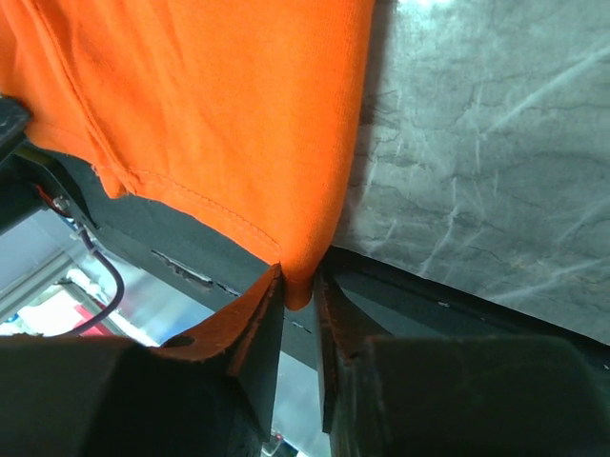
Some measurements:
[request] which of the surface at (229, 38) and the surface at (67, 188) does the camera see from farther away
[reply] The surface at (67, 188) lies farther out.
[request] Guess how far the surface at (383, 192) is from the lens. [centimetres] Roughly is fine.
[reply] Around 10 centimetres.
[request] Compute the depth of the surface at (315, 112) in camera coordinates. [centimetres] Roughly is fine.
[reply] About 9 centimetres from the camera.
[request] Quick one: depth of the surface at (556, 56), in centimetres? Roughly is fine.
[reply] It's 6 centimetres away.
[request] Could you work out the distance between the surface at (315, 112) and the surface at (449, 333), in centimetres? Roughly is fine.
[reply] The distance is about 9 centimetres.
